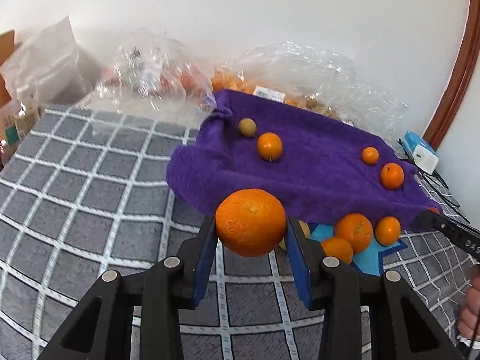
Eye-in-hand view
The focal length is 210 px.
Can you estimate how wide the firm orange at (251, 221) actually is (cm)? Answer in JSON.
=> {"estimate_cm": 3.7}
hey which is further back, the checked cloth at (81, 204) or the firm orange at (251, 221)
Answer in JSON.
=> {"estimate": "checked cloth"}
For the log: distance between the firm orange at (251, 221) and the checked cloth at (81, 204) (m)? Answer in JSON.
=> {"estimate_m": 0.145}
